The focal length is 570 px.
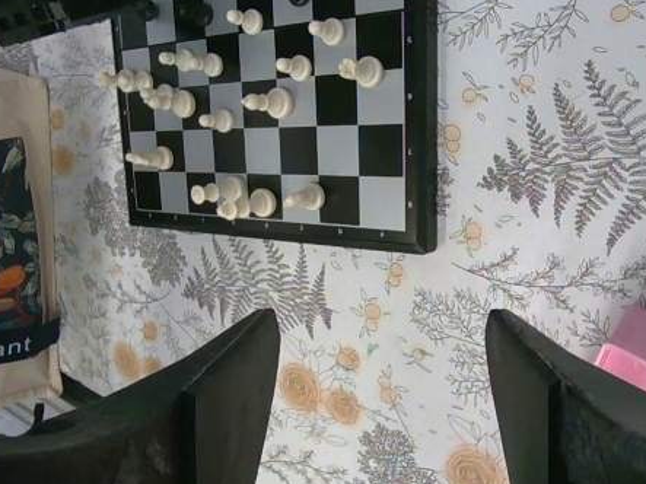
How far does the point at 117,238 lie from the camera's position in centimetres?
54.9

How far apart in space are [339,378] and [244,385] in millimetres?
313

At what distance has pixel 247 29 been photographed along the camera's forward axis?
387mm

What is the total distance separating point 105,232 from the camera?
1.833 ft

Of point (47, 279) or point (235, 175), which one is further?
point (47, 279)

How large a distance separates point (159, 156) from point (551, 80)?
0.29 metres

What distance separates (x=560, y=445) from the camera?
0.08 meters

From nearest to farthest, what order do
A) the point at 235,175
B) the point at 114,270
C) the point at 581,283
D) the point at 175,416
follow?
the point at 175,416 → the point at 581,283 → the point at 235,175 → the point at 114,270

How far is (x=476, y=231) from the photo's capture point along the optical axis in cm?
33.8

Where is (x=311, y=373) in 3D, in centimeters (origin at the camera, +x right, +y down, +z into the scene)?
(-0.8, 10.0, 43.6)

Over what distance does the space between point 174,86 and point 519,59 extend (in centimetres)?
26.1

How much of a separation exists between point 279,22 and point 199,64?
0.06 meters

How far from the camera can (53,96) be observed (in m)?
0.57

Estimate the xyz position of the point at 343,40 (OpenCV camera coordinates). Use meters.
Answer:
(0.013, -0.123, 0.350)

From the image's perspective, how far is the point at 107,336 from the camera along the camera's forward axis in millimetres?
587

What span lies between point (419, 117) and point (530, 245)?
3.88 inches

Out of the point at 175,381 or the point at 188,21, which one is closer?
the point at 175,381

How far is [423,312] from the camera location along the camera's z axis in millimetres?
369

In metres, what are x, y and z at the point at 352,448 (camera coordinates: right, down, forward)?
(0.022, 0.155, 0.425)

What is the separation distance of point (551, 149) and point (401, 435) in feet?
0.72

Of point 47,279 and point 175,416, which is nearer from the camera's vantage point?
point 175,416

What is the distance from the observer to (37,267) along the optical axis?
0.60m

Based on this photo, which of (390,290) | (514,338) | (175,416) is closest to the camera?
(175,416)
